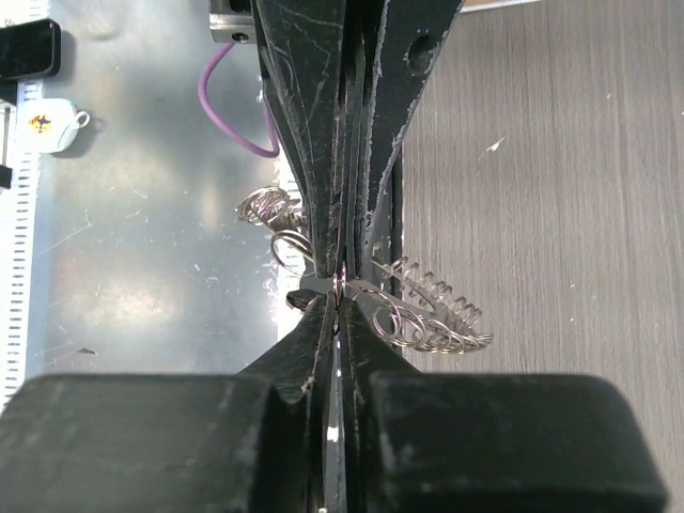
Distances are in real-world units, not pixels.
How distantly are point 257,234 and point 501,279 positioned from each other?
27.5cm

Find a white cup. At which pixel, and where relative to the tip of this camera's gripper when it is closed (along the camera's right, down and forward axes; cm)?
[59,126], offset (-34.8, -17.8, 36.1)

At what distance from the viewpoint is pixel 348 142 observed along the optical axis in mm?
117

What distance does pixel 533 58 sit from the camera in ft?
1.48

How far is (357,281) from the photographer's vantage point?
0.15 metres

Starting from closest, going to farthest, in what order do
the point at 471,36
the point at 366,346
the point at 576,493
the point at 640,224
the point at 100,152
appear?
the point at 576,493, the point at 366,346, the point at 640,224, the point at 471,36, the point at 100,152

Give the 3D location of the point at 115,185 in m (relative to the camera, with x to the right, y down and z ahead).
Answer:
(-0.285, -0.088, 0.520)

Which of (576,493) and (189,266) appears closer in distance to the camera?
(576,493)

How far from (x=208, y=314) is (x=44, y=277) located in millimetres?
232

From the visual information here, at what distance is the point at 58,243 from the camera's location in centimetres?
52.8

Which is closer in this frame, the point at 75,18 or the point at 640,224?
the point at 640,224

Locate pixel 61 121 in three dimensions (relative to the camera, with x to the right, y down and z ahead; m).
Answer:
(-0.348, -0.166, 0.511)

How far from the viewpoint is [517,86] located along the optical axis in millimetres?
451

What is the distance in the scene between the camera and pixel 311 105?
107mm

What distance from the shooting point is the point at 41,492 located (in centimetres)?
2.9

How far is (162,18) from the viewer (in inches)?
20.86

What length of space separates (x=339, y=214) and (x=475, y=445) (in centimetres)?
10.4

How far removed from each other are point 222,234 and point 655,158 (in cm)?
47.1
